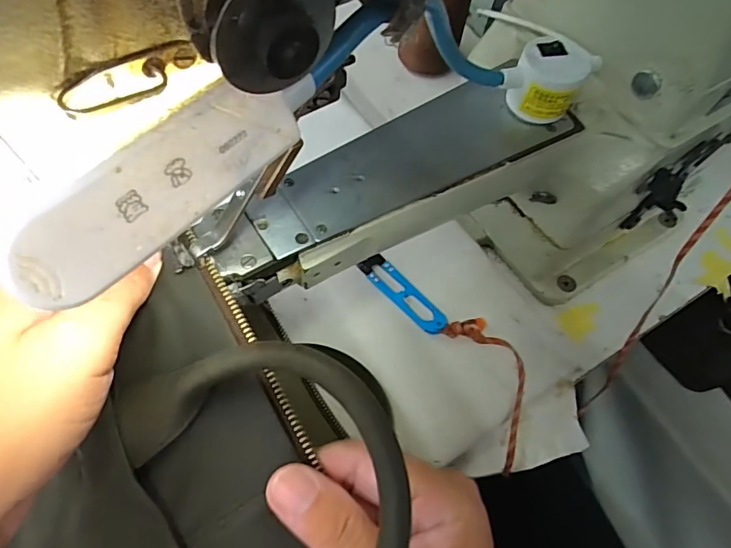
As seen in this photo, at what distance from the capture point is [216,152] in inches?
4.66

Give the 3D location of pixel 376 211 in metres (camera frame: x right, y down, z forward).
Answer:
(0.005, -0.032, 0.252)

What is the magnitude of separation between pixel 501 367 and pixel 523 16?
23.5 centimetres

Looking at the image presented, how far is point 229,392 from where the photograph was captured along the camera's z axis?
0.20 metres

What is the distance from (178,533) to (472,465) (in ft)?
0.72

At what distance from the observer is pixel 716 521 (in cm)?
56.9

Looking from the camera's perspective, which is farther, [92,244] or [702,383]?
[702,383]

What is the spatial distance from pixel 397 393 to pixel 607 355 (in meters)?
0.17

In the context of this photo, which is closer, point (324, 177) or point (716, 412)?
point (324, 177)

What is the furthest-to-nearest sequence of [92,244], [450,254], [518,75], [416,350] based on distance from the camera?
1. [450,254]
2. [416,350]
3. [518,75]
4. [92,244]

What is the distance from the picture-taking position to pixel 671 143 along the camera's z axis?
28.5 cm

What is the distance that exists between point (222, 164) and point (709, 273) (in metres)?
0.45

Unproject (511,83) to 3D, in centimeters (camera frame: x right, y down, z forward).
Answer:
(8.0, -10.5, 27.8)

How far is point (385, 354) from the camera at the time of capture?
35.8 cm

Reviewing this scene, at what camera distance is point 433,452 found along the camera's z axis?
1.085 feet

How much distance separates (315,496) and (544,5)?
1.032ft

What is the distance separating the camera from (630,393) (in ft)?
1.99

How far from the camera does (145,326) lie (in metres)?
0.22

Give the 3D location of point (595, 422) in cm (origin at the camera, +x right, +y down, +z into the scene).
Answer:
(30.4, 19.7, 67.4)

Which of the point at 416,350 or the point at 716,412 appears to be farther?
the point at 716,412

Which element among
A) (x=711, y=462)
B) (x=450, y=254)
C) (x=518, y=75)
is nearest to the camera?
(x=518, y=75)

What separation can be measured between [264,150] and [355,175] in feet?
0.45

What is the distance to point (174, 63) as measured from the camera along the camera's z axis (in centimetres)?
11.7
